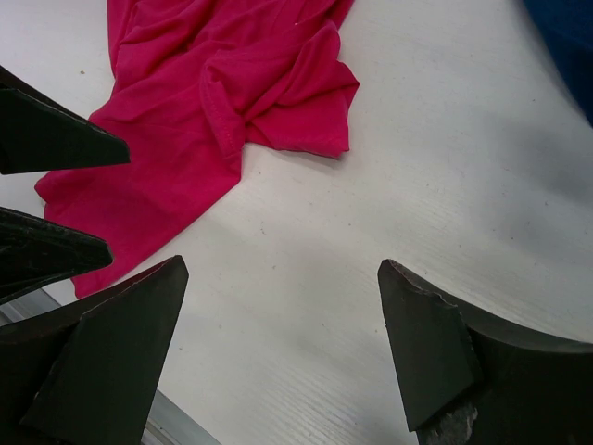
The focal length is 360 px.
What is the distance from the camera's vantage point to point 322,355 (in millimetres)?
276

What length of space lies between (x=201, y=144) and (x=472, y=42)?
0.873 ft

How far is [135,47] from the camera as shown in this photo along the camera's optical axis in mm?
354

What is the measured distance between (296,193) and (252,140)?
7.0cm

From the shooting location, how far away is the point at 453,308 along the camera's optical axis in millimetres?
94

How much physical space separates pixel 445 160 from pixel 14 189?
440 mm

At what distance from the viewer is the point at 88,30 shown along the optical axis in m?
0.441

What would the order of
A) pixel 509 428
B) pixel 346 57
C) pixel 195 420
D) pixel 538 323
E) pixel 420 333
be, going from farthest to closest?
pixel 346 57, pixel 195 420, pixel 538 323, pixel 420 333, pixel 509 428

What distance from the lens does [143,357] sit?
11.0cm

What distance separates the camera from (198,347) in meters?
0.298

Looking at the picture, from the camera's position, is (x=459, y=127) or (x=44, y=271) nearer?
(x=44, y=271)

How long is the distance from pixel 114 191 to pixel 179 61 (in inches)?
5.51

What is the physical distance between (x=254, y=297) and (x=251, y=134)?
0.495ft

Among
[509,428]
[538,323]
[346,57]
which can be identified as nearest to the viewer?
[509,428]

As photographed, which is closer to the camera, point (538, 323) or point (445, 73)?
point (538, 323)

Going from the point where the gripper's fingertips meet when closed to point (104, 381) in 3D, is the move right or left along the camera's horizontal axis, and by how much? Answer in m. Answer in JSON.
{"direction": "left", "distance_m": 0.041}

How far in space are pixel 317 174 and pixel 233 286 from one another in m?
0.120

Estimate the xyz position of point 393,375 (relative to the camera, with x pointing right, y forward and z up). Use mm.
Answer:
(70, 262, -107)

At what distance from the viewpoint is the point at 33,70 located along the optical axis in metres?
0.439

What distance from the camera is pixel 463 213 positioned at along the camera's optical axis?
0.937 ft

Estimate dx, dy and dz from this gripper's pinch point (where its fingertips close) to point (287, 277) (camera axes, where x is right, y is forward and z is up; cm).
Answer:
(-0.1, 15.0, -2.4)

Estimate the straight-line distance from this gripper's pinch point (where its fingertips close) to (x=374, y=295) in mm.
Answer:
152

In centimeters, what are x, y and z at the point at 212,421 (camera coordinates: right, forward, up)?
(-6.5, 27.9, -14.9)

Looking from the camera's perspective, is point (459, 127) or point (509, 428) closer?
point (509, 428)

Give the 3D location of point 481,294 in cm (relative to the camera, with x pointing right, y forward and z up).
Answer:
(13.6, 26.6, -4.9)

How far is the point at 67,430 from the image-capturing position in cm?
7.7

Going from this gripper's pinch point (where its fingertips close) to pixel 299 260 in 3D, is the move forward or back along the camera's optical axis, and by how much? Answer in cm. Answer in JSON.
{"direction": "forward", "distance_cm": 15.2}
